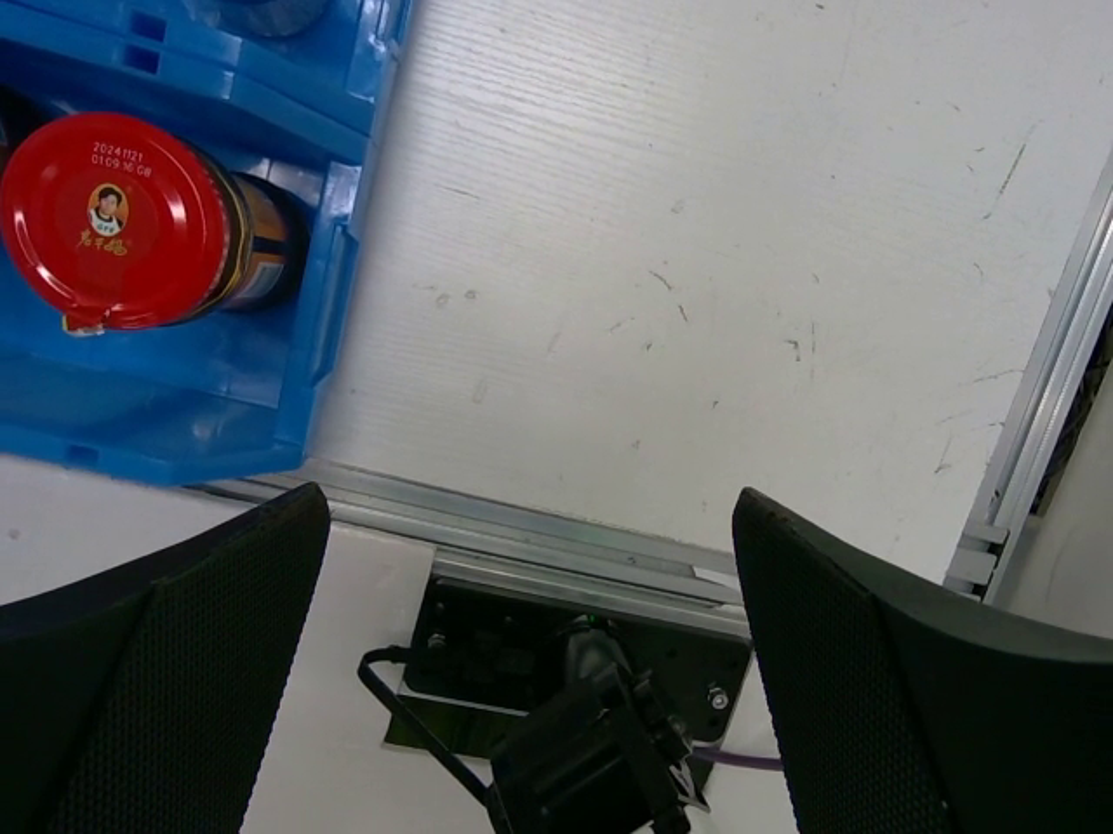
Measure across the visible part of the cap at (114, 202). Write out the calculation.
Physical size ≈ 6.3 cm
Edge pixels: (114, 115), (114, 327)
Size in pixels = 327 - 115 = 212 px
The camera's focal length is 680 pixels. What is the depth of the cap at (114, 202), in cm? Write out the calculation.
Depth = focal length × physical size / size in pixels = 680 × 6.3 / 212 = 20.2 cm
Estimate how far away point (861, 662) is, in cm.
8.5
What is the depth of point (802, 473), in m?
0.40
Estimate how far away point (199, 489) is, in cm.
35.9
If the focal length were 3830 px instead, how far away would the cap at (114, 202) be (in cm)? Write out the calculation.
Depth = focal length × physical size / size in pixels = 3830 × 6.3 / 212 = 113.8 cm
